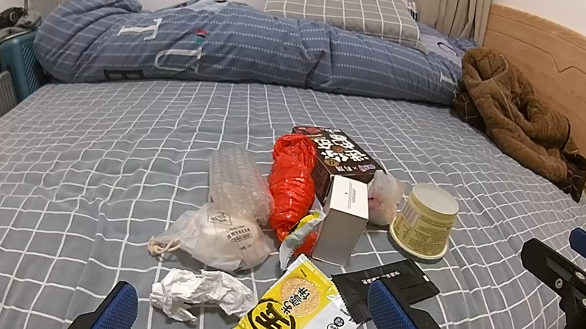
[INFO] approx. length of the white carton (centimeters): 9.4
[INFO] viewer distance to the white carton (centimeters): 26.8
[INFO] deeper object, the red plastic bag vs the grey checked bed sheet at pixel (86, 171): grey checked bed sheet
